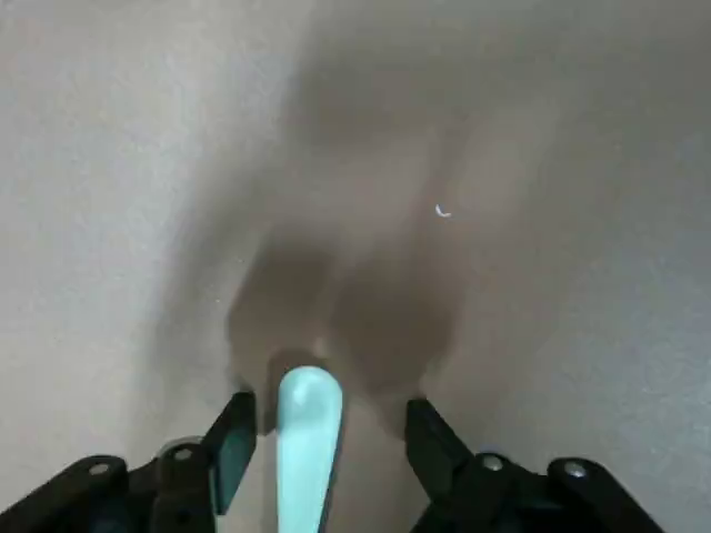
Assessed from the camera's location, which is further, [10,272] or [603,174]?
[10,272]

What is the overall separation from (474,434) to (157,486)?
99 millimetres

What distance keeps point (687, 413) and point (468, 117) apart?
0.12 m

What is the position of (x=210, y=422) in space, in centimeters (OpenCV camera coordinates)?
(-5.3, 5.4, 15.6)

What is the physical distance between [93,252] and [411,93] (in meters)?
0.11

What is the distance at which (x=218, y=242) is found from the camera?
134 mm

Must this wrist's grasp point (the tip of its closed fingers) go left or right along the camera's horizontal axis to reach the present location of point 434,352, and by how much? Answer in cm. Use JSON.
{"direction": "right", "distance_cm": 3.3}

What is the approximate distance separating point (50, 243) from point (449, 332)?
0.435 feet

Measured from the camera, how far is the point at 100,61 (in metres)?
0.12

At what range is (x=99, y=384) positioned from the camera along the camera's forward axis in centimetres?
15.6

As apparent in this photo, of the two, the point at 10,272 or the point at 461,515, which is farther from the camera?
the point at 10,272

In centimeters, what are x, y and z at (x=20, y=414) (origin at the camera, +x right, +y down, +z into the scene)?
(-12.9, 5.5, 16.4)

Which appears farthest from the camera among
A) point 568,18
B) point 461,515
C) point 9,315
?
point 9,315

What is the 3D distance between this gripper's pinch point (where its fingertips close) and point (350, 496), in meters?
0.03

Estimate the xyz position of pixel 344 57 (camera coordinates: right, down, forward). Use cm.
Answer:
(-0.3, -5.7, 11.4)

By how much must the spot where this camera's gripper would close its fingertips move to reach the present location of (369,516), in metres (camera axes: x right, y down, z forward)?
(0.013, 0.042, 0.006)

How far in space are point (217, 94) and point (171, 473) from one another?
98 millimetres

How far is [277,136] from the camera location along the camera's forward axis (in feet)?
0.40

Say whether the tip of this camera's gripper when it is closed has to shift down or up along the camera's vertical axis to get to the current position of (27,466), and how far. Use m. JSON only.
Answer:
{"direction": "down", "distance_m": 0.028}

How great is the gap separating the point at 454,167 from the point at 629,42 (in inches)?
2.00

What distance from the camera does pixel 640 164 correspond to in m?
0.11

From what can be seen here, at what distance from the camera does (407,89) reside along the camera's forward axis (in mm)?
114

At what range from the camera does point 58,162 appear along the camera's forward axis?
0.431ft

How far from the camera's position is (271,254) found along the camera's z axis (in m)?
0.13

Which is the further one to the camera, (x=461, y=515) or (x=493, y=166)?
(x=493, y=166)

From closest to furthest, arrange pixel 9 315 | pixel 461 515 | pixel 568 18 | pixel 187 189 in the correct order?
pixel 461 515
pixel 568 18
pixel 187 189
pixel 9 315

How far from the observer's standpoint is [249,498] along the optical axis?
16.4 cm
